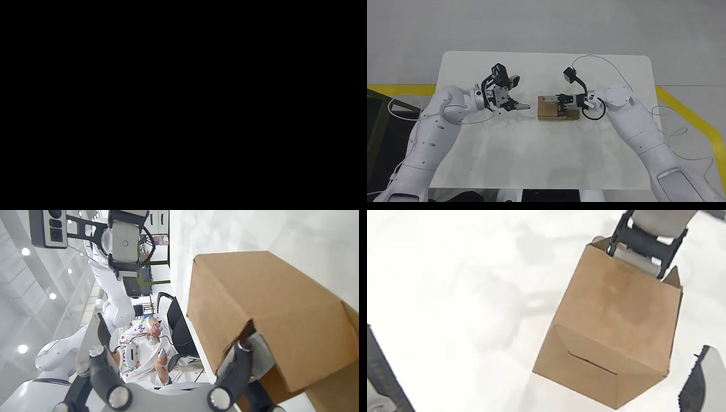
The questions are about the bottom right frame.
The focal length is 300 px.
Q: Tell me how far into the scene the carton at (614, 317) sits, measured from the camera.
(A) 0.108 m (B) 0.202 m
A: (B)
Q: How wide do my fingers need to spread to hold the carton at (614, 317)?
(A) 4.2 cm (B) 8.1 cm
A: (B)
